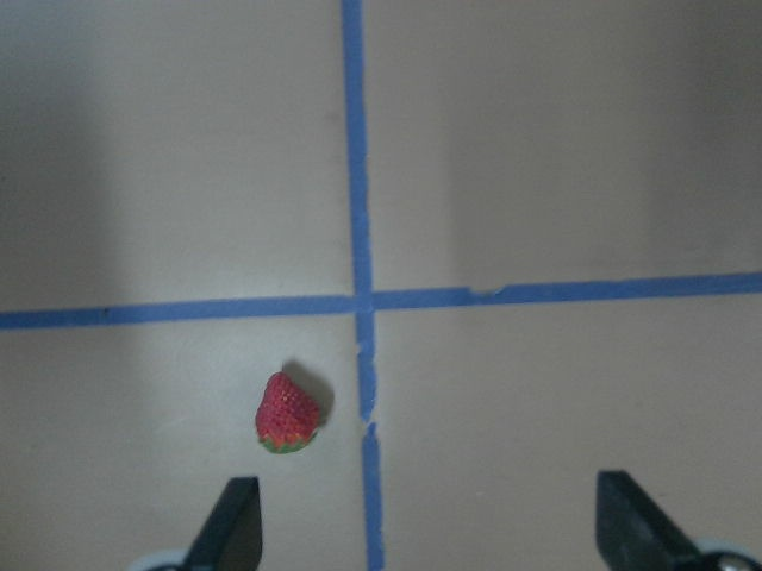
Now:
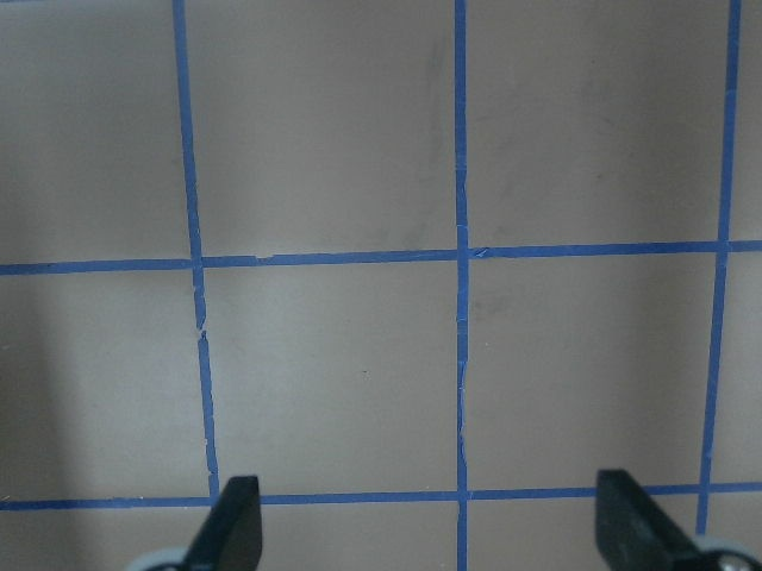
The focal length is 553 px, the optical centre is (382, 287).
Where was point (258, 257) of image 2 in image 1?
[476, 290]
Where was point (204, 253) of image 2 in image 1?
[377, 286]
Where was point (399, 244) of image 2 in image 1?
[746, 260]
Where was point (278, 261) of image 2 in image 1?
[512, 296]
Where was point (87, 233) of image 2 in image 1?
[171, 254]
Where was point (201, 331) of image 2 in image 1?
[368, 423]
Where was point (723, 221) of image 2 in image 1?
out of view
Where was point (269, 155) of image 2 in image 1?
[502, 100]
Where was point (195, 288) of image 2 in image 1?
[360, 347]
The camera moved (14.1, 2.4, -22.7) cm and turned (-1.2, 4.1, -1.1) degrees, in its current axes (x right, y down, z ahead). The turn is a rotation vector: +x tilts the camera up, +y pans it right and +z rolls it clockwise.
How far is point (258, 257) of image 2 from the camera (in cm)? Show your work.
Match in image 1: (476, 290)
Lens distortion: small
Corrected for the turn = (476, 290) rotated by (1.2, -4.1, 1.1) degrees = (436, 280)
Parallax in x = 436 - 258 = 178 px
Pixels from centre = 436 - 382 = 54 px
Depth = (focal length · move right - pixels from centre · move ahead) / parallax = (553 · 14.1 - 54 · (-22.7)) / 178 = (7797.3 - (-1225.8)) / 178 = 9023.1 / 178 = 50.7 cm
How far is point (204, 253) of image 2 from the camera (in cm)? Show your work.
Match in image 1: (377, 286)
Lens distortion: small
Corrected for the turn = (377, 286) rotated by (1.2, -4.1, 1.1) degrees = (337, 274)
Parallax in x = 337 - 204 = 133 px
Pixels from centre = 337 - 382 = -45 px
Depth = (focal length · move right - pixels from centre · move ahead) / parallax = (553 · 14.1 - (-45) · (-22.7)) / 133 = (7797.3 - 1021.5) / 133 = 6775.8 / 133 = 50.9 cm
